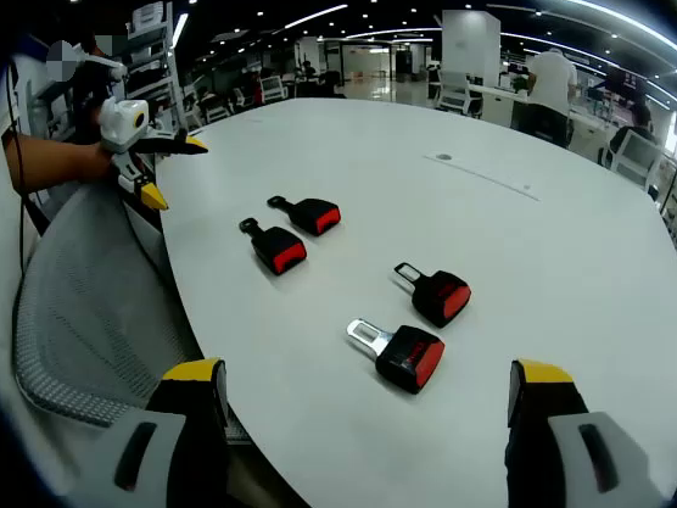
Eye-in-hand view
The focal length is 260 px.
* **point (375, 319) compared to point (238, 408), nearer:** point (238, 408)
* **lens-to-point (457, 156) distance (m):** 0.70
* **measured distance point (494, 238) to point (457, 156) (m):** 0.42
